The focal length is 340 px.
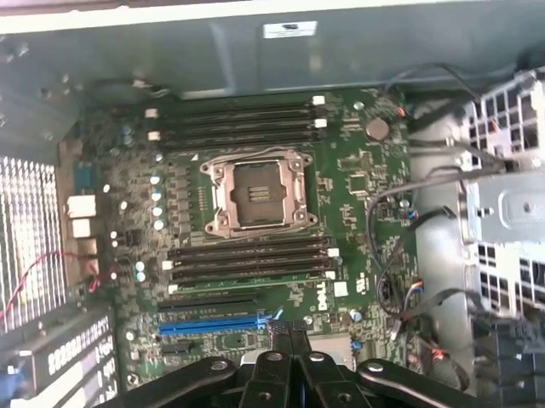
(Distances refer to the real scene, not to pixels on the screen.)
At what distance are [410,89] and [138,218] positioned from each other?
0.29m

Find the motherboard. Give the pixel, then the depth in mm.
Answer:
(357, 184), 314 mm

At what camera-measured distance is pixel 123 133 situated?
0.31 meters

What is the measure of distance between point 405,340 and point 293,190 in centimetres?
17.6

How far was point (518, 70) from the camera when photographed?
0.29m

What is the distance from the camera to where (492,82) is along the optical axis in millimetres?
303

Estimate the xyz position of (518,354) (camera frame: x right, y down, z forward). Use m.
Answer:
(0.180, 0.107, 0.242)

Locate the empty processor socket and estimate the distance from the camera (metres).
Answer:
(255, 194), 0.310 metres

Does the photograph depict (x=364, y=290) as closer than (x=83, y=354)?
No

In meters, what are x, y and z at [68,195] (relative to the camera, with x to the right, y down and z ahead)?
(-0.175, -0.010, 0.286)

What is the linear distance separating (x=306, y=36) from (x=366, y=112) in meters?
0.12

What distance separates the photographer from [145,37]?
200 millimetres

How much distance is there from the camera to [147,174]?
311 millimetres

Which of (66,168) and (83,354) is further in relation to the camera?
(66,168)

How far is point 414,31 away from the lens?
0.705ft

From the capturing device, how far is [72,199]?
11.04 inches

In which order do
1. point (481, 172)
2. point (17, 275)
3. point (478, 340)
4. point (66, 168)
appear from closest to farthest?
point (17, 275) < point (481, 172) < point (478, 340) < point (66, 168)

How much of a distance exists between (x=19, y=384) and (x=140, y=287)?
122 millimetres

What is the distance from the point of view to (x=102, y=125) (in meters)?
0.31
